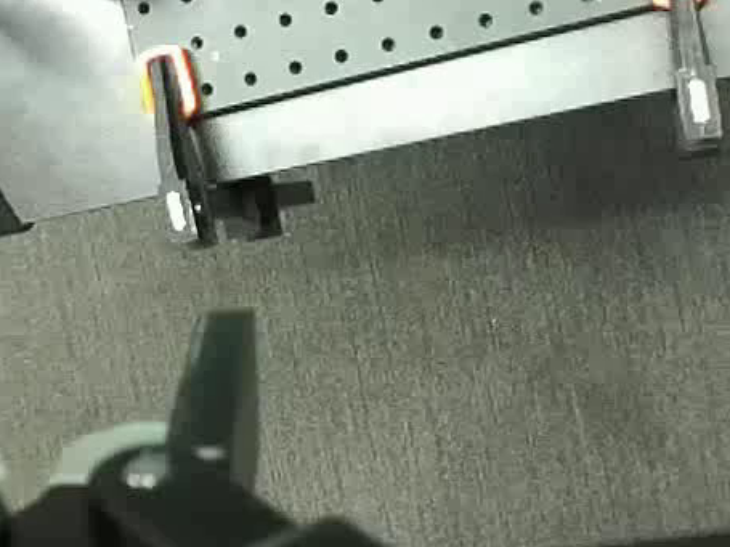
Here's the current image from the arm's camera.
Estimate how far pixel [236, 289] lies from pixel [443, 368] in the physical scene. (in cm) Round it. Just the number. 29
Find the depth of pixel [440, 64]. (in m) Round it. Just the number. 0.60
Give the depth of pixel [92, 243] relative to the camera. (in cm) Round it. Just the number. 157
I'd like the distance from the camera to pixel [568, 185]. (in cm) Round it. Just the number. 137
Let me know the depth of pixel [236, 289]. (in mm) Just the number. 1510
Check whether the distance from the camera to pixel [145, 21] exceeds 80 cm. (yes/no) No.
